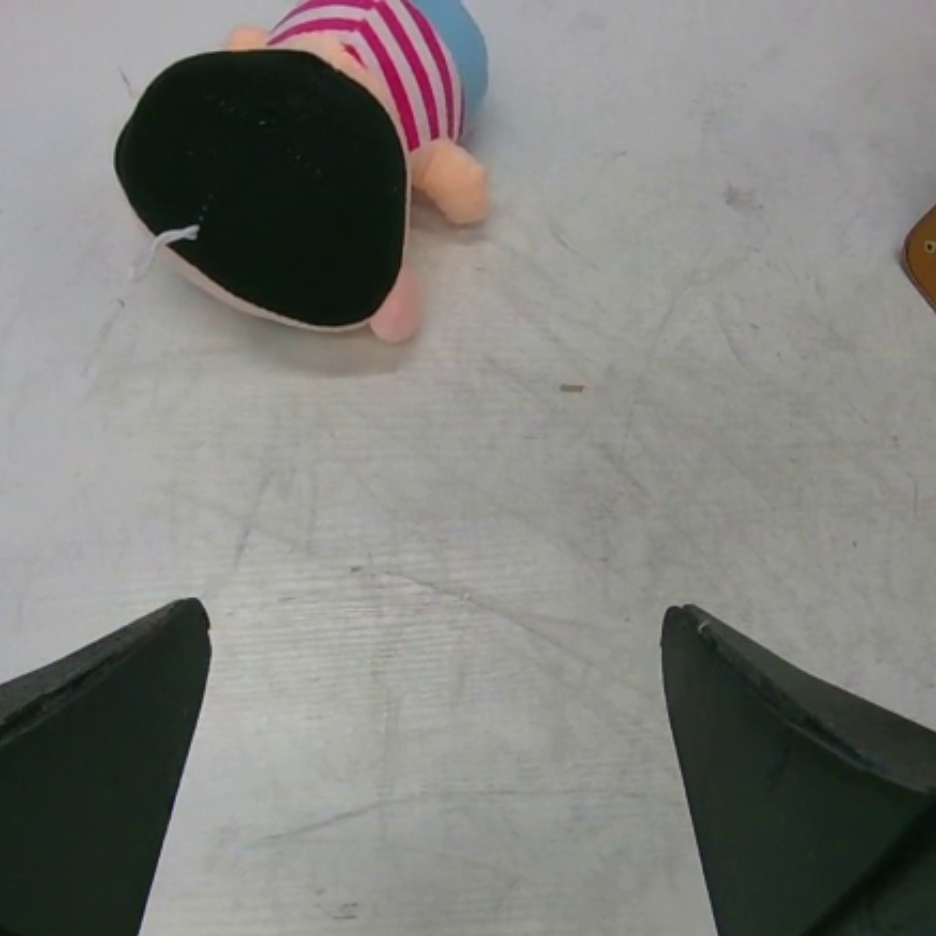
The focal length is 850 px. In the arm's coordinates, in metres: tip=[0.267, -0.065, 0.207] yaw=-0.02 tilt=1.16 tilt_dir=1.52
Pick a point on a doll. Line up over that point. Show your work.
Doll: at (273, 155)
Where the gripper would land: (425, 699)
Offset right in the picture ≈ -0.058 m
Offset up in the picture ≈ 0.175 m
Picture right, in the arm's axes = (cos(yaw), sin(yaw)) = (cos(-0.02), sin(-0.02)) = (1.000, -0.020)
Picture up, in the arm's axes = (-sin(yaw), cos(yaw)) = (0.020, 1.000)
Move = offset right × picture right + offset up × picture up = -0.058 × (1.000, -0.020) + 0.175 × (0.020, 1.000) = (-0.055, 0.176) m
Target = tip + move = (0.267, -0.065) + (-0.055, 0.176) = (0.212, 0.111) m
Length of the move = √((-0.055)² + 0.176²) = 0.184 m
Already lined up (within 0.02 m)? 0.184 ≥ 0.02, so no
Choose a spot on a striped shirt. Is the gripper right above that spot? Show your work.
Striped shirt: at (393, 41)
Where the gripper would land: (425, 699)
Offset right in the picture ≈ -0.019 m
Offset up in the picture ≈ 0.244 m
Picture right, in the arm's axes = (cos(yaw), sin(yaw)) = (cos(-0.02), sin(-0.02)) = (1.000, -0.020)
Picture up, in the arm's axes = (-sin(yaw), cos(yaw)) = (0.020, 1.000)
Move = offset right × picture right + offset up × picture up = -0.019 × (1.000, -0.020) + 0.244 × (0.020, 1.000) = (-0.014, 0.244) m
Target = tip + move = (0.267, -0.065) + (-0.014, 0.244) = (0.253, 0.179) m
Length of the move = √((-0.014)² + 0.244²) = 0.244 m
Lined up (within 0.02 m)? 0.244 ≥ 0.02, so no
